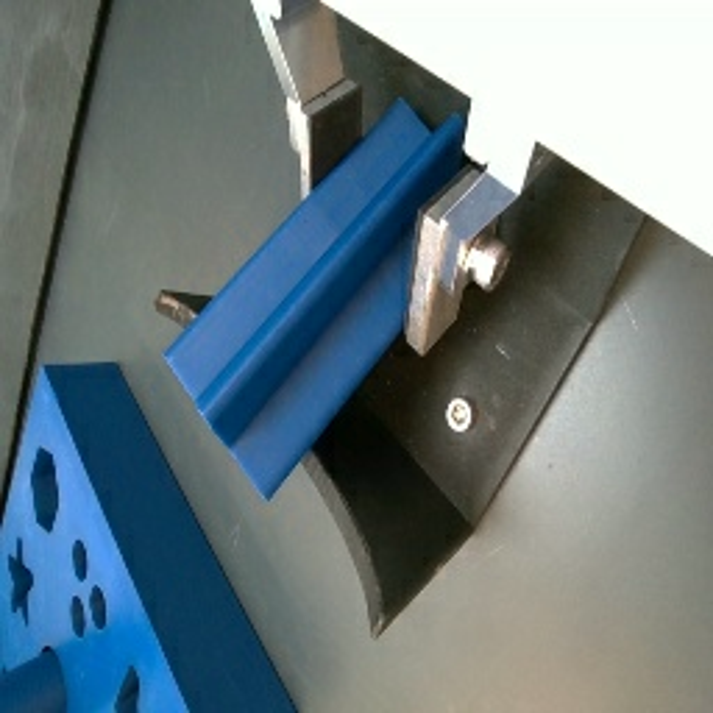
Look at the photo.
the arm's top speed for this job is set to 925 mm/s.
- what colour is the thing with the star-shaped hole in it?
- blue
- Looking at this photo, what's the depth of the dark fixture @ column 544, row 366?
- 152 millimetres, roughly.
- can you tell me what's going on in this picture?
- a gripper with metal fingers is around a long blue ridged piece above a dark fixture, with a blue block with shaped holes at the lower left.
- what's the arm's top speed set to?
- it's set to 925 mm/s.
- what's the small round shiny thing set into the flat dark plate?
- a screw
